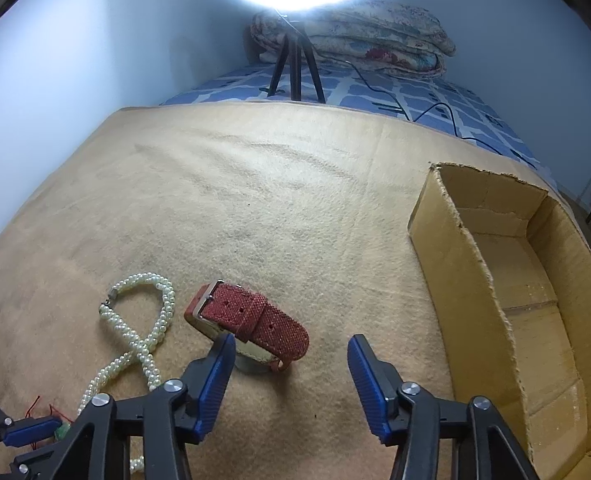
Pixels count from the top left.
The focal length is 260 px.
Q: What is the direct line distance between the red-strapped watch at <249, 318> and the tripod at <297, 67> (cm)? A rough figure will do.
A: 44 cm
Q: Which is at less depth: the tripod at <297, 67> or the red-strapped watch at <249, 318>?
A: The red-strapped watch
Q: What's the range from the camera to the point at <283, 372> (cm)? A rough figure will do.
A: 13 cm
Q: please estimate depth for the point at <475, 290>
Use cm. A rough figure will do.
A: 10 cm
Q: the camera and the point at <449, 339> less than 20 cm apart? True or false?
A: True
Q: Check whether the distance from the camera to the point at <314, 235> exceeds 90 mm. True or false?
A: True
